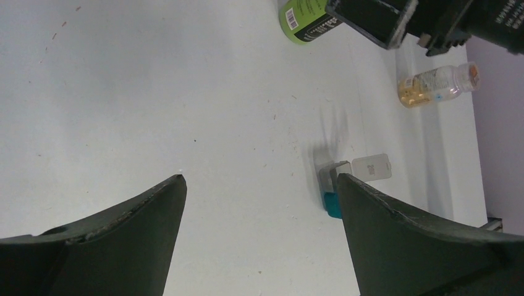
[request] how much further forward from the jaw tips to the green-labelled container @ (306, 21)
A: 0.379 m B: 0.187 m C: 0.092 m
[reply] B
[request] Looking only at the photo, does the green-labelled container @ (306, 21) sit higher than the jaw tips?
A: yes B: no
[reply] A
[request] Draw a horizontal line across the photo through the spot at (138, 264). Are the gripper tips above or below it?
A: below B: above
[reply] B
